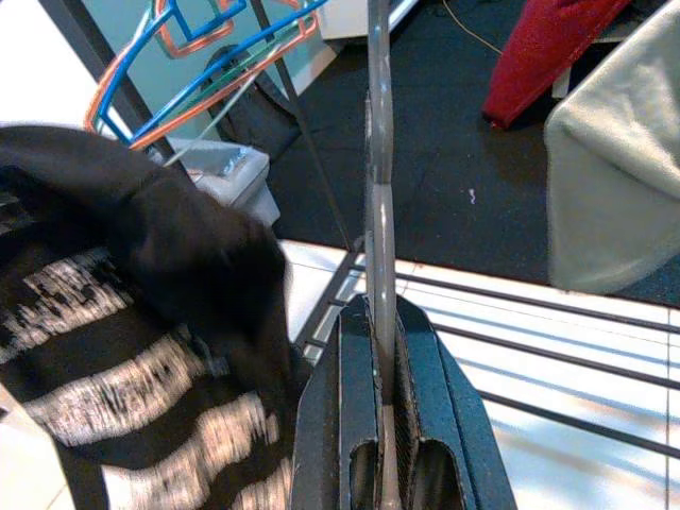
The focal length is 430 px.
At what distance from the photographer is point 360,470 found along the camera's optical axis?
0.212 feet

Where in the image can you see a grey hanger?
(378, 214)

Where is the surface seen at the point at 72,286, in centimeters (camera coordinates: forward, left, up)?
(26.5, 15.8, -2.0)

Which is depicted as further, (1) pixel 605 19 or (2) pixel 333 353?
(1) pixel 605 19

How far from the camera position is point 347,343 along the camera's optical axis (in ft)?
0.272

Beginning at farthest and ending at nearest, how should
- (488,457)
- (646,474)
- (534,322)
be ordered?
(534,322), (646,474), (488,457)

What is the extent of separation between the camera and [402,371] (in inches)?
3.11

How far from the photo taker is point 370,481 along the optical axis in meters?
0.065

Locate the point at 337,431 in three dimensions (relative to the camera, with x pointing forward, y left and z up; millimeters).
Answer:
(68, 0, -28)

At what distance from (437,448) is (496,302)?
95.3 cm

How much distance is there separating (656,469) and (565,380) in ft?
0.565

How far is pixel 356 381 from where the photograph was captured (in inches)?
2.92

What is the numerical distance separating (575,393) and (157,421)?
29.78 inches

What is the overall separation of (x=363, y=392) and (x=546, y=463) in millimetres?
812

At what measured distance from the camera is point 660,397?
2.454 feet

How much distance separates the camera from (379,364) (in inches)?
3.26

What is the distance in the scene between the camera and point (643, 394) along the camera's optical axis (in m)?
0.757

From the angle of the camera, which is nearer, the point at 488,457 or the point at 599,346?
the point at 488,457
